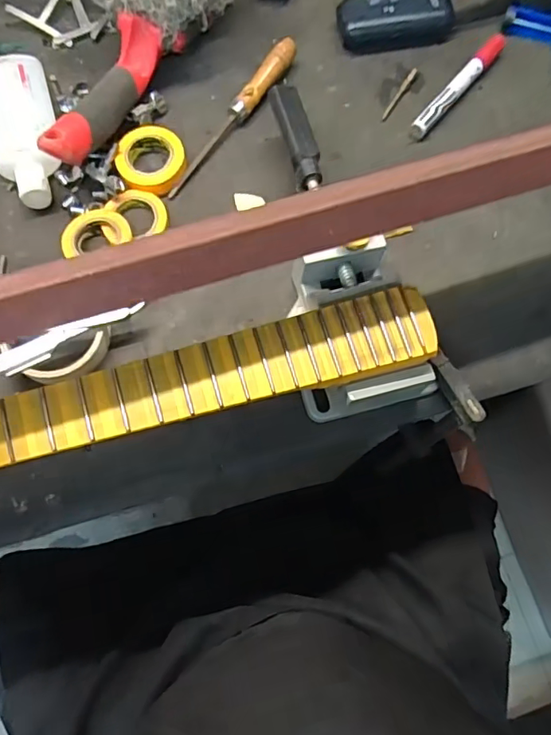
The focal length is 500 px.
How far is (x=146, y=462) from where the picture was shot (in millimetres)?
399

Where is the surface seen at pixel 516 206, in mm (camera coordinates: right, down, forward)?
(216, -139, 468)

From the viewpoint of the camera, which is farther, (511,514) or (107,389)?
(511,514)

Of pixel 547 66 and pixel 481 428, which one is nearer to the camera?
pixel 547 66

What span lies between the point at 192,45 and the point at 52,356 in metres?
0.336

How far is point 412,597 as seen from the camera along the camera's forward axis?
1.614ft

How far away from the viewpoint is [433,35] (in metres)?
0.538

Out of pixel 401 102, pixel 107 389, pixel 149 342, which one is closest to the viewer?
pixel 107 389

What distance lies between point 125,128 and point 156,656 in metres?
0.513

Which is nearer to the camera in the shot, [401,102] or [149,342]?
[149,342]

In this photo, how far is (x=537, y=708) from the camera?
0.964 meters

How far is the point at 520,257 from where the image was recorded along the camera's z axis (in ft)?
1.514

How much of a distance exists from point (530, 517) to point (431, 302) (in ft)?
2.554

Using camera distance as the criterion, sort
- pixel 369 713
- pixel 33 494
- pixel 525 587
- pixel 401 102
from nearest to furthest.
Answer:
pixel 369 713
pixel 33 494
pixel 401 102
pixel 525 587

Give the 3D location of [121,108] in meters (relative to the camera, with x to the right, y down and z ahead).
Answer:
(-0.137, -0.224, 0.480)

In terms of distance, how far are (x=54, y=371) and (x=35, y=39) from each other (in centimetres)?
35.5

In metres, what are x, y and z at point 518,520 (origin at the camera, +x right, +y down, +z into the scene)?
(0.529, 0.337, 1.036)

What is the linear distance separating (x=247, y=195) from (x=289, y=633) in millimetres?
401

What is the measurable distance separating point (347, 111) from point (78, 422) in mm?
389

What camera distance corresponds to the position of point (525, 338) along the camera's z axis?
1.426ft

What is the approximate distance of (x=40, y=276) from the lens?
0.293 m

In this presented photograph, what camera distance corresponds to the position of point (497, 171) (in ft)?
1.049

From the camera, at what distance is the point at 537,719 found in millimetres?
945
